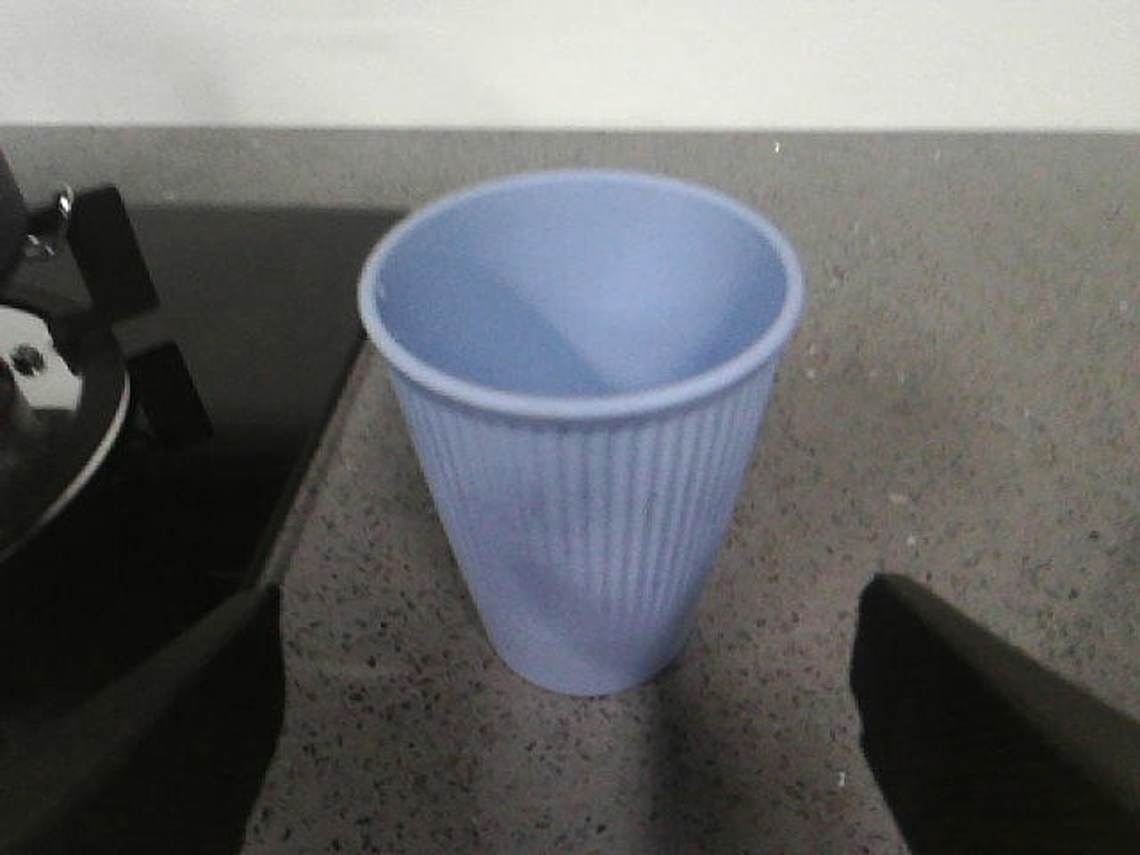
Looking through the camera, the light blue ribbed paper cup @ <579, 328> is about 21.6 cm away.
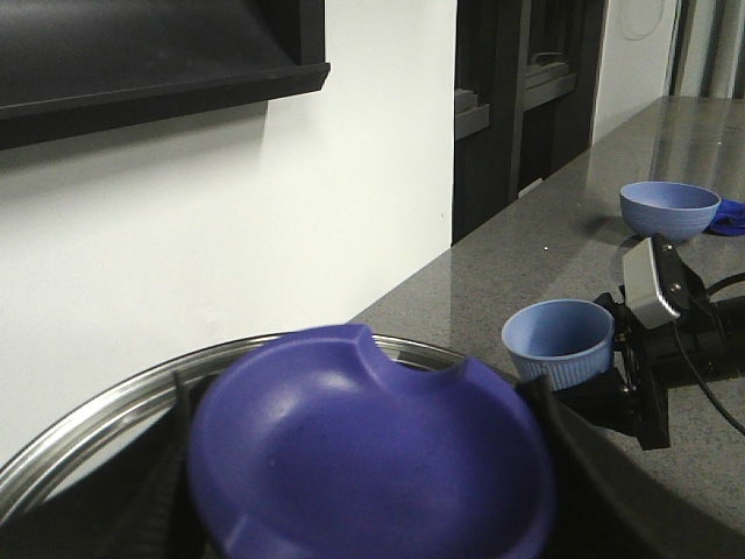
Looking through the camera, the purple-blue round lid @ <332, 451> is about 9.6 cm away.
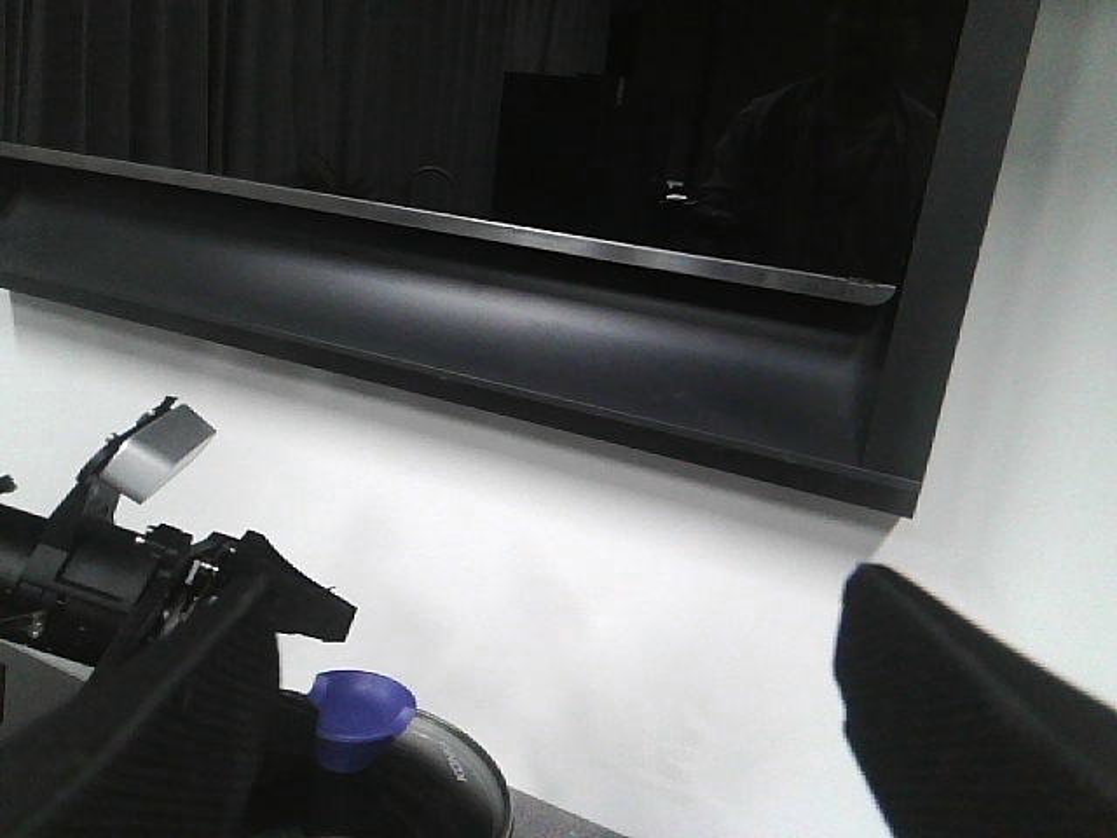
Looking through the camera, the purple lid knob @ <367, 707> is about 42.7 cm away.
